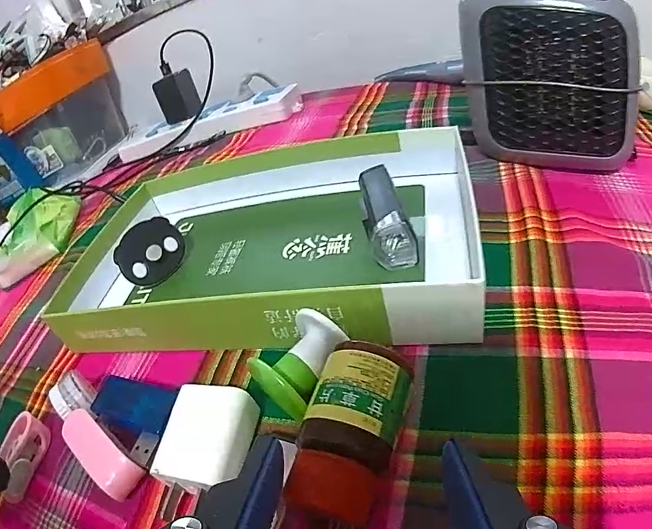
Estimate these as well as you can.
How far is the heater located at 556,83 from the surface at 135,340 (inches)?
Roughly 11.0 in.

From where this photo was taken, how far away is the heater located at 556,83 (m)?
Roughly 0.209 m from the viewpoint.

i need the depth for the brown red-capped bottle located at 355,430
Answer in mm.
114 mm from the camera.

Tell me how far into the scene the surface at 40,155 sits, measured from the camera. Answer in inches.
23.4 in from the camera.

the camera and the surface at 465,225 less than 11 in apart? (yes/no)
Yes.

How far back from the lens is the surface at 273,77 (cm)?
64.6 cm from the camera.

